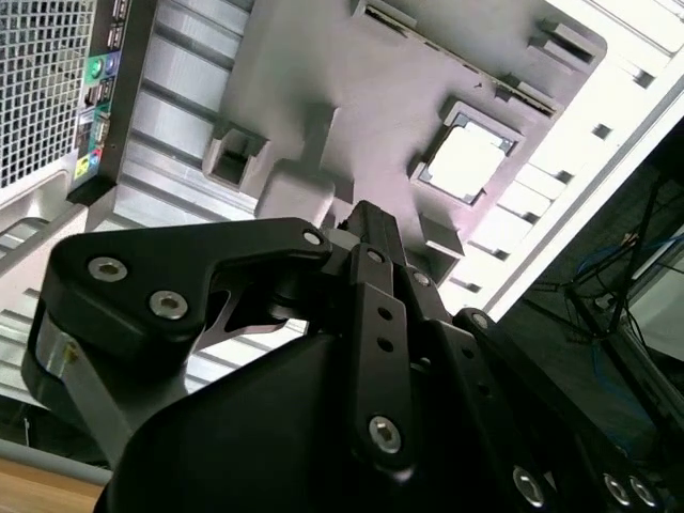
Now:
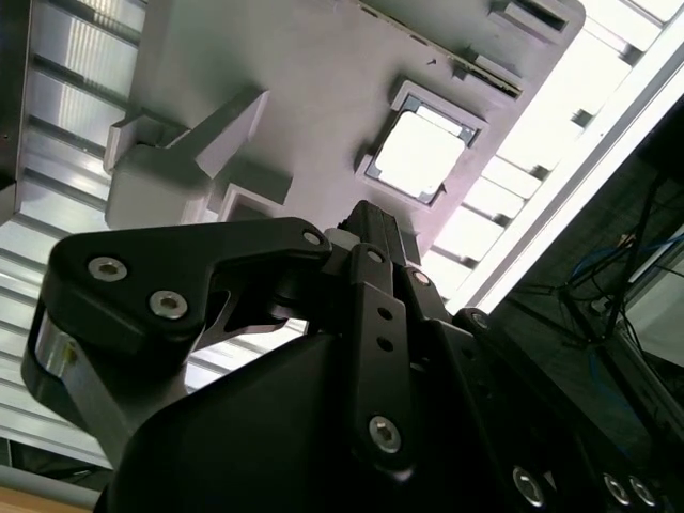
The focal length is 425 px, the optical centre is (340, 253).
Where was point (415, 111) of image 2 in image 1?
[464, 126]
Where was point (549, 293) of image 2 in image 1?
[555, 290]
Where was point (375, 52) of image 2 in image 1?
[431, 77]
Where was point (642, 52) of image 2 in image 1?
[653, 77]
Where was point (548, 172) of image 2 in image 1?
[571, 177]
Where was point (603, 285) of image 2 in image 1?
[607, 283]
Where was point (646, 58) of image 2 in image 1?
[656, 82]
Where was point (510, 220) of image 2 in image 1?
[537, 218]
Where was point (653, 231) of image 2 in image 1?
[655, 230]
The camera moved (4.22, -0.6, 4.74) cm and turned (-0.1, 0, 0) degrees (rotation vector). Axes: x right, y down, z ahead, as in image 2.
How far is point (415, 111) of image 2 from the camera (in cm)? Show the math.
Match in image 1: (464, 126)
Lens distortion: small
With the camera's turn undone = (464, 126) rotated by (0.1, 0, 0) degrees = (464, 125)
Parallax in x = 464 - 415 = 49 px
Pixels from centre = 464 - 340 = 124 px
Depth = (focal length × move right - pixels from centre × move ahead) / parallax = (425 × 4.22 - 124 × 4.74) / 49 = (1793.5 - 587.76) / 49 = 1205.74 / 49 = 24.6 cm
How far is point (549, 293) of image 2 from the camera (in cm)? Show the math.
Match in image 1: (555, 290)
Lens distortion: small
With the camera's turn undone = (555, 290) rotated by (0.1, 0, 0) degrees = (555, 289)
Parallax in x = 555 - 549 = 6 px, too small to triangulate
Estimated depth ≈ 127.8 cm
